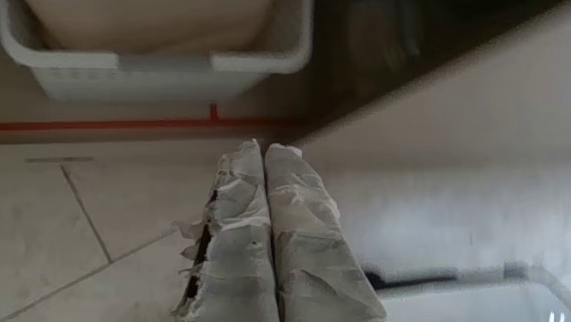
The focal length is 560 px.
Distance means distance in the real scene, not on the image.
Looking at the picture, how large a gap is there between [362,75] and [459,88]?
0.773 feet

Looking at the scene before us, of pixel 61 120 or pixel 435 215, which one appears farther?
pixel 435 215

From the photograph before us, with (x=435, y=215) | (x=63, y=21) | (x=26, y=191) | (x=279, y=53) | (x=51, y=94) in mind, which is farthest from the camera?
(x=435, y=215)

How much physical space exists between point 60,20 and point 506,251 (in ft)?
2.325

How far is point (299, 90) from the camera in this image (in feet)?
2.296

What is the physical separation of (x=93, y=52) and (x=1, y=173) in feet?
1.005

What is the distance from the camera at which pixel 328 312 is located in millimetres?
81

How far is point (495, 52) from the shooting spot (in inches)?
11.33

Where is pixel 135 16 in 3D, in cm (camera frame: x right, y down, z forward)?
(-12.1, -11.5, 44.3)

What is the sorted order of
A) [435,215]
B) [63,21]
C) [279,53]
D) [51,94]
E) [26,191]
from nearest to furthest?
[63,21] < [279,53] < [51,94] < [26,191] < [435,215]

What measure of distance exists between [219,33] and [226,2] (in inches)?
1.96

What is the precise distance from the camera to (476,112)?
1.463ft

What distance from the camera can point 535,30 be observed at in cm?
26.0

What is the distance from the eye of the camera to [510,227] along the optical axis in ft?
2.874

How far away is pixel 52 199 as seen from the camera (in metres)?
0.668

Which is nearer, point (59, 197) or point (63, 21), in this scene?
point (63, 21)

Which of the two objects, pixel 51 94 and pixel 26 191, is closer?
pixel 51 94

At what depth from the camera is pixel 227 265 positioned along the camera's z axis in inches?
3.43

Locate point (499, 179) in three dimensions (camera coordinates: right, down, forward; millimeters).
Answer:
(317, 29, 883)

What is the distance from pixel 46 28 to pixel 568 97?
0.409 m

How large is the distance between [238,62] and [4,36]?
0.190 metres

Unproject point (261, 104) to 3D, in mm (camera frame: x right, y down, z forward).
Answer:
(-30, -67, 682)

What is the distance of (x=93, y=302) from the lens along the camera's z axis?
2.180ft
